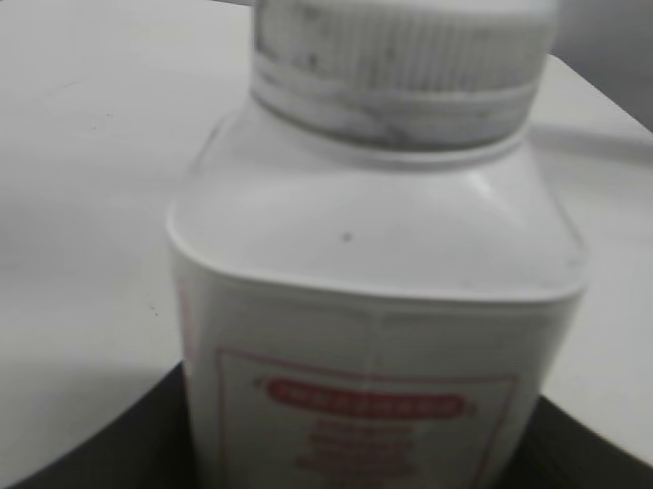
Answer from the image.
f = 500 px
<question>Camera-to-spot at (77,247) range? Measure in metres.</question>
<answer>0.195 meters</answer>
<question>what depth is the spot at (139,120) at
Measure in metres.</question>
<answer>0.300 meters</answer>
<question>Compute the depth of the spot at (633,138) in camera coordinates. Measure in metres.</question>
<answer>0.400 meters</answer>
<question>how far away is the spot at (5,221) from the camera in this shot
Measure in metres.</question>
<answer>0.205 meters</answer>
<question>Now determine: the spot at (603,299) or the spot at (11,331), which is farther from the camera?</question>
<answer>the spot at (603,299)</answer>
